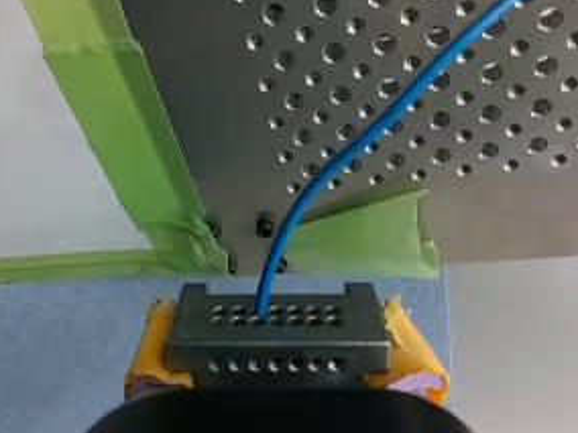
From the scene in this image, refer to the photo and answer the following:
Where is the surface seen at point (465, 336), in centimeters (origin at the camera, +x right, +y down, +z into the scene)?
(12.7, 8.7, 44.4)

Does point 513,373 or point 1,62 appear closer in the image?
point 1,62

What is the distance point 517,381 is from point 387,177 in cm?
27.1

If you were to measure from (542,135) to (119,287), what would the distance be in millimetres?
269

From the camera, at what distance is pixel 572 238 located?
1.045ft

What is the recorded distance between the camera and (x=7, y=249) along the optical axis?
36.9 centimetres

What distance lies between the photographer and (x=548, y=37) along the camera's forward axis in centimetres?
24.0

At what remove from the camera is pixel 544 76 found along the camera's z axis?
0.828 feet

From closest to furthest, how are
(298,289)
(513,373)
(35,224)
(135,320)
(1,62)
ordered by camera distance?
(1,62), (35,224), (298,289), (135,320), (513,373)

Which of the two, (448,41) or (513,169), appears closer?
(448,41)

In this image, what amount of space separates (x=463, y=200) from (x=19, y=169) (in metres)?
0.226

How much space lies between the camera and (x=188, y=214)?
12.87 inches

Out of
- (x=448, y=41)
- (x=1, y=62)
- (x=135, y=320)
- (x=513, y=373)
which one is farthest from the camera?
(x=513, y=373)

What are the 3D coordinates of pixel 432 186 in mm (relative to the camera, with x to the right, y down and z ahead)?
(69, -15, 298)

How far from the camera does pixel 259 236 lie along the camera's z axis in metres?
0.329

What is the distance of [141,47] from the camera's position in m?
0.256

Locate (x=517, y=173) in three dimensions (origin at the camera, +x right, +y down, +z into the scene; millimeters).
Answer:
(105, -20, 289)

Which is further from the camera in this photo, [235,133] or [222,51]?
[235,133]

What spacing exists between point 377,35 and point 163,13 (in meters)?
0.084

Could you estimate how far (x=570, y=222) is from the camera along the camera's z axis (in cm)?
31.0

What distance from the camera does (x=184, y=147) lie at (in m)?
0.293

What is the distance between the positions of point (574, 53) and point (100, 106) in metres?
0.200

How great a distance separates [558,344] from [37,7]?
391 mm
